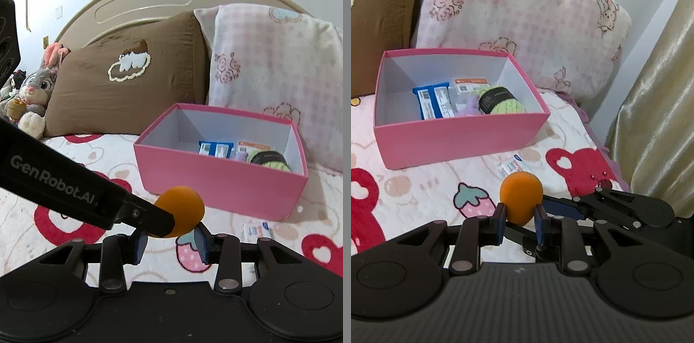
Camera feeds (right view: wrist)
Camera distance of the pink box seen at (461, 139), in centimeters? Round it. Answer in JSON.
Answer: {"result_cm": 29}
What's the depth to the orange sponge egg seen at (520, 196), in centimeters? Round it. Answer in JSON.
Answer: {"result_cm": 16}
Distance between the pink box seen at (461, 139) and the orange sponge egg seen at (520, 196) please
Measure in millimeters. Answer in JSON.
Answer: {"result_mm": 175}
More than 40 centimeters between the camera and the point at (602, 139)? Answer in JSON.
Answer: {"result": true}
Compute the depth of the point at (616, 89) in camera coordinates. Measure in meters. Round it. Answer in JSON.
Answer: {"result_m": 0.86}
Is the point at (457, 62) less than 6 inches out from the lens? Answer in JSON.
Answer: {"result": false}
